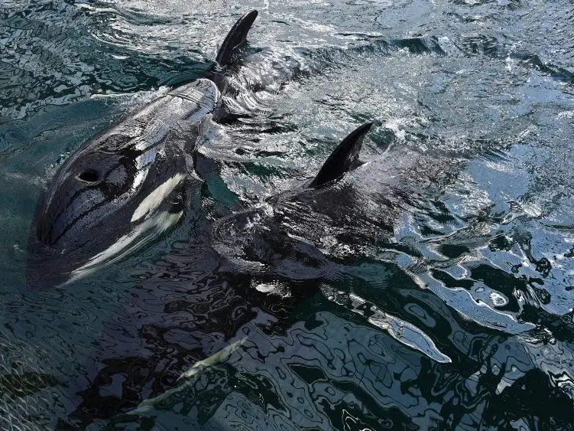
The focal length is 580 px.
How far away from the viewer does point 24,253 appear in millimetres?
5780

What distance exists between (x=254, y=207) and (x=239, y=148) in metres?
1.74

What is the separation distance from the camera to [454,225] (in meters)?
6.60

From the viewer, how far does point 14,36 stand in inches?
408

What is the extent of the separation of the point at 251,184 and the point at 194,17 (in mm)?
5655

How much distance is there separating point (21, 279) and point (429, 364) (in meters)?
3.79

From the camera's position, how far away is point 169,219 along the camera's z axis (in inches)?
262

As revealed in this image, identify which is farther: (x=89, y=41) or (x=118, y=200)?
(x=89, y=41)

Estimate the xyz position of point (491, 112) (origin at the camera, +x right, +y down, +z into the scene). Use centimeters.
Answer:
(314, -158, 900)

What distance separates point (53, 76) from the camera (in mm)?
9334

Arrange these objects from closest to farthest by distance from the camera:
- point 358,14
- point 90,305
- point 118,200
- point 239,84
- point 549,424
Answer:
point 549,424
point 90,305
point 118,200
point 239,84
point 358,14

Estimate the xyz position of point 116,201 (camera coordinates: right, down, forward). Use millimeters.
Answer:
(-1840, -148, 6292)

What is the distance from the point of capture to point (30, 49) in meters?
10.0

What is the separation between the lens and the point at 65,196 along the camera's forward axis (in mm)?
5979

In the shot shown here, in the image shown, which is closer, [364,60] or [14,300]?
[14,300]

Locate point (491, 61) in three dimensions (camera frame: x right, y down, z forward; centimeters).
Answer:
(362, -272, 1041)

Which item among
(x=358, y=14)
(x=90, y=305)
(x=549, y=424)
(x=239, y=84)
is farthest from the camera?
(x=358, y=14)

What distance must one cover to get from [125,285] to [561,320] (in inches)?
161

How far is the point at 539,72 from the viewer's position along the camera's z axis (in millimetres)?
10119

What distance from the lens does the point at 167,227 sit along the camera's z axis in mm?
6544

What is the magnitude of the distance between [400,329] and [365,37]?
725cm

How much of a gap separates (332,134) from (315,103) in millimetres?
1048

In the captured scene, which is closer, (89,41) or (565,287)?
(565,287)
